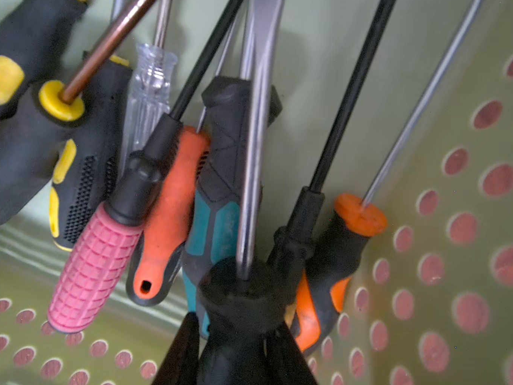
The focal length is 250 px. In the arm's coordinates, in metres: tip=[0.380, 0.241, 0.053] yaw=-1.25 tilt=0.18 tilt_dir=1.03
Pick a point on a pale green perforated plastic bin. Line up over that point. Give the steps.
Pale green perforated plastic bin: at (473, 324)
Spot straight below the gripper: (239, 327)
Offset right in the image ≈ 0.058 m
Offset up in the image ≈ 0.029 m
Image right, in the arm's axes = (cos(yaw), sin(yaw)) = (cos(-1.25), sin(-1.25)) = (0.315, -0.949)
Image up, in the arm's axes = (-sin(yaw), cos(yaw)) = (0.949, 0.315)
Move = offset right * image right + offset up * image up = 0.058 * (0.315, -0.949) + 0.029 * (0.949, 0.315) = (0.046, -0.046) m
New position = tip + move = (0.380, 0.241) + (0.046, -0.046) = (0.426, 0.195) m
Distance to move = sqrt(0.046^2 + (-0.046)^2) = 0.065 m
Lined up before moving (within 0.02 m)? 0.065 >= 0.02, so no
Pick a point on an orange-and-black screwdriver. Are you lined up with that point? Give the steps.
Orange-and-black screwdriver: at (358, 221)
Spot straight below the gripper: (239, 327)
Offset right in the image ≈ 0.046 m
Offset up in the image ≈ 0.032 m
Image right, in the arm's axes = (cos(yaw), sin(yaw)) = (cos(-1.25), sin(-1.25)) = (0.315, -0.949)
Image up, in the arm's axes = (-sin(yaw), cos(yaw)) = (0.949, 0.315)
Move = offset right * image right + offset up * image up = 0.046 * (0.315, -0.949) + 0.032 * (0.949, 0.315) = (0.045, -0.034) m
New position = tip + move = (0.380, 0.241) + (0.045, -0.034) = (0.425, 0.207) m
Distance to move = sqrt(0.045^2 + (-0.034)^2) = 0.056 m
Lined up (within 0.02 m)? 0.056 >= 0.02, so no
